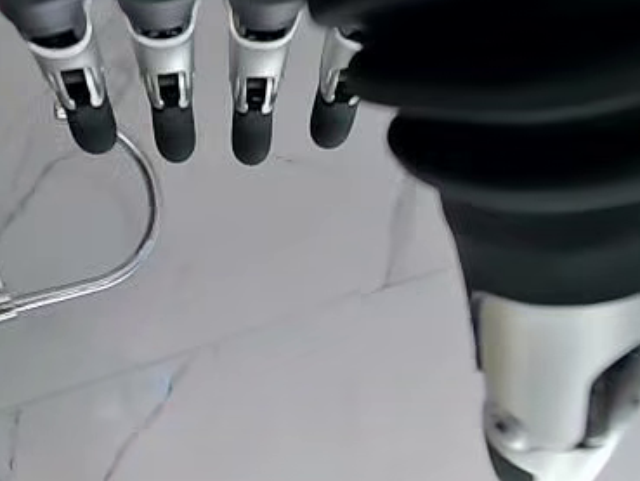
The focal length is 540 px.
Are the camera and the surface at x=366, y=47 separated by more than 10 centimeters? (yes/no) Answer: no
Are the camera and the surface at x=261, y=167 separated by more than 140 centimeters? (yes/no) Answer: no
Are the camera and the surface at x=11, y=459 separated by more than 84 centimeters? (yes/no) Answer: no
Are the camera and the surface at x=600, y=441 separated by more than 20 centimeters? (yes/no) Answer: no
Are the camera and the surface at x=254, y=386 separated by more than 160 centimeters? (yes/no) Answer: no
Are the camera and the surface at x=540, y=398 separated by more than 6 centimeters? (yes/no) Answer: yes
